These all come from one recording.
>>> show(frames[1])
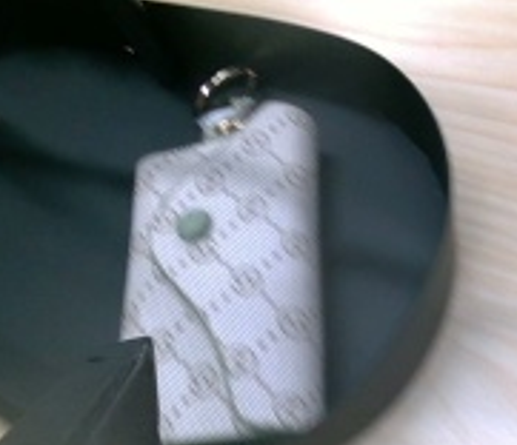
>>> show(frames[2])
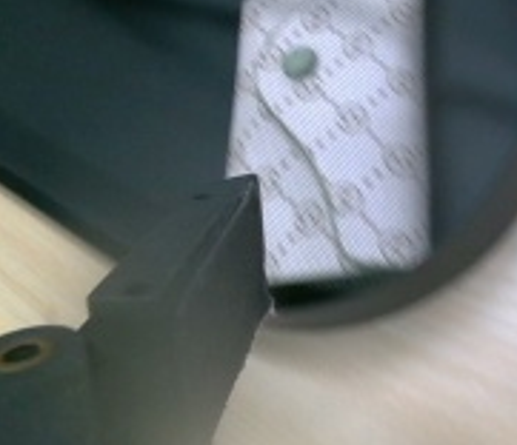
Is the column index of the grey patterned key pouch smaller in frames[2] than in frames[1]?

no

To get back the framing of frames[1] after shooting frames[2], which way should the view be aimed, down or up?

up

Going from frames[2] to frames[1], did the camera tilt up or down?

up

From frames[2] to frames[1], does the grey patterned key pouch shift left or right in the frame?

left

